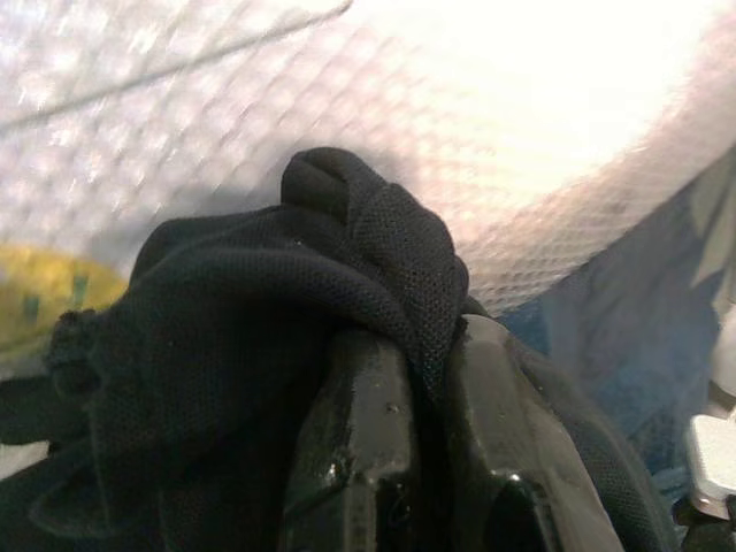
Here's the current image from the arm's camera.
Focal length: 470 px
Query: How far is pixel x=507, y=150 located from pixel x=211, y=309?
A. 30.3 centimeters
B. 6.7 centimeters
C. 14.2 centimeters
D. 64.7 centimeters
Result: C
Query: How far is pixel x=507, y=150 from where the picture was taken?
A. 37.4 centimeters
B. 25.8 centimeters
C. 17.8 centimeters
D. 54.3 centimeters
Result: C
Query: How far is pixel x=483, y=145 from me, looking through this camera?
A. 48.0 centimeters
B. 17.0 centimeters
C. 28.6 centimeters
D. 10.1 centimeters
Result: B
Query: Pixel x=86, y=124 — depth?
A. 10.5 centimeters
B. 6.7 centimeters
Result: A
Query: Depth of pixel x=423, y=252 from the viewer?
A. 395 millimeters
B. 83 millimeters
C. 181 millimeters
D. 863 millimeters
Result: B
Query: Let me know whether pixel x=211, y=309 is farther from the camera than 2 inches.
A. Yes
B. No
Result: A
